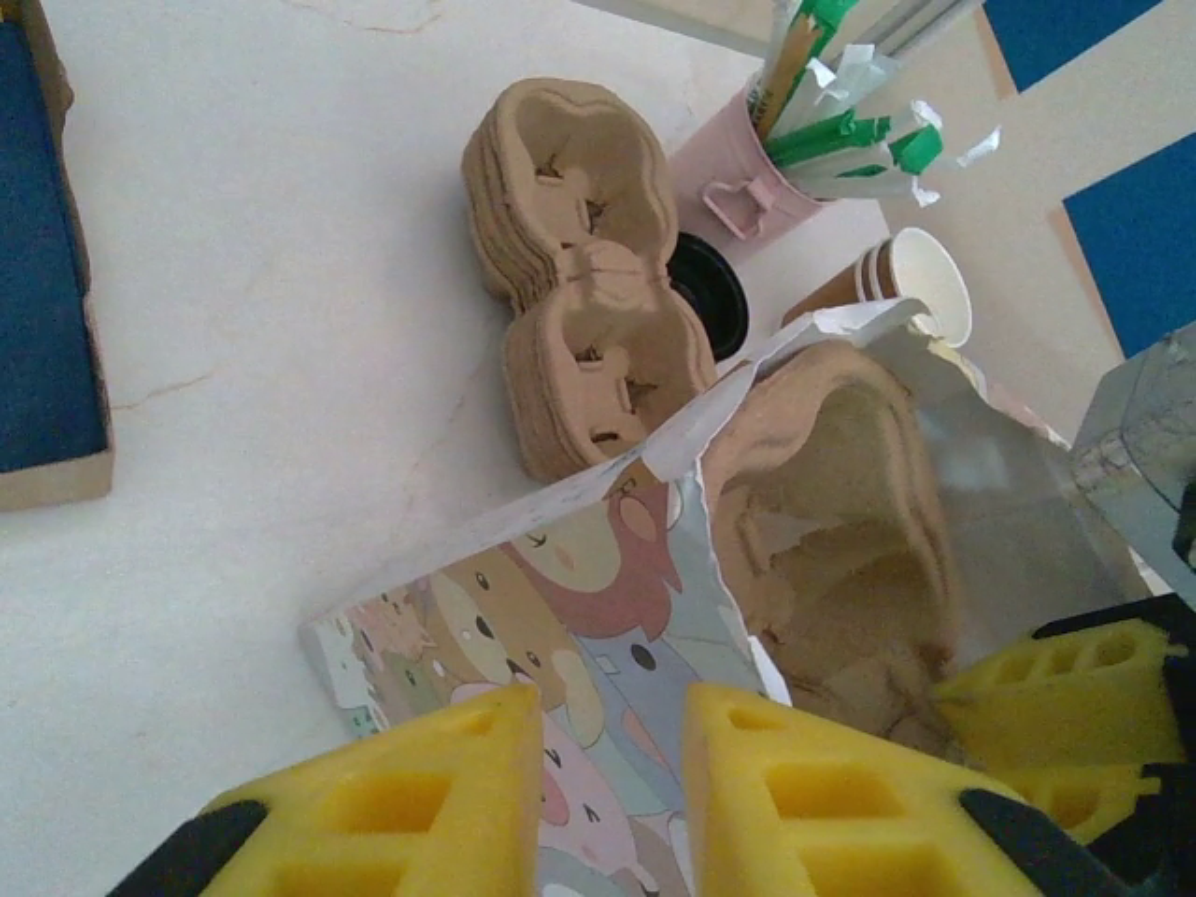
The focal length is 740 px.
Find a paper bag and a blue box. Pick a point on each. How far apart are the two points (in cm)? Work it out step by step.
Paper bag: pixel (561, 626), depth ~ 16.4 cm
Blue box: pixel (38, 281), depth ~ 28.1 cm
Offset across the image ~ 23.3 cm
Depth offset = 28.1 - 16.4 = 11.7 cm
Total distance = sqrt(offset across the image**2 + depth offset**2) = sqrt(23.3**2 + 11.7**2) = 26.1 cm
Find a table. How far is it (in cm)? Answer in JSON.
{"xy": [281, 187], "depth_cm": 37.2}
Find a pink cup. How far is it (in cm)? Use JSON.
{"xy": [739, 178], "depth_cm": 44.1}
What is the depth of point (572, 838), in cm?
20.3
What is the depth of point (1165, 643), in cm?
15.3
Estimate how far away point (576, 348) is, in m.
0.39
